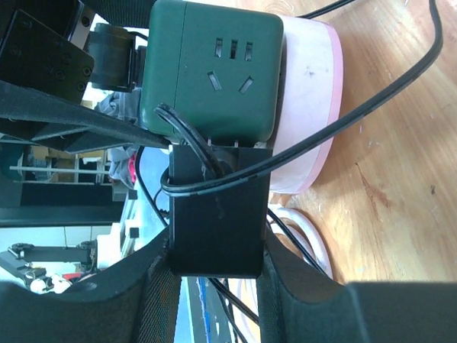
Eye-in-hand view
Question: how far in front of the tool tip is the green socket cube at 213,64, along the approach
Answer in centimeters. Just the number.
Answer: 4.6

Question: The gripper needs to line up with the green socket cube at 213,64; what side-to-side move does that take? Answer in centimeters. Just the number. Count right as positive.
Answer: -0.3

